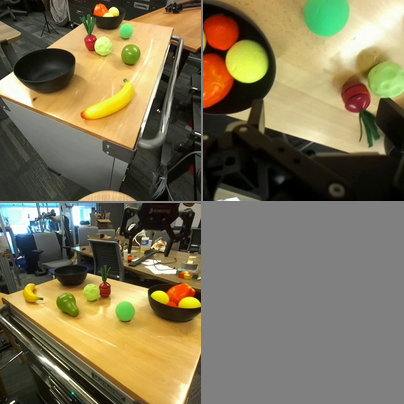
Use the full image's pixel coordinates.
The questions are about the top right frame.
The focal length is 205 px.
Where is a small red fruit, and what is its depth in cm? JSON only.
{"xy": [221, 32], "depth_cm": 26.0}
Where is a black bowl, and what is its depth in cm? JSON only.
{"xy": [243, 96], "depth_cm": 34.1}
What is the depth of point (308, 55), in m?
0.347
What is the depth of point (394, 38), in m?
0.345
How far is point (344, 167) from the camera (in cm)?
8.7
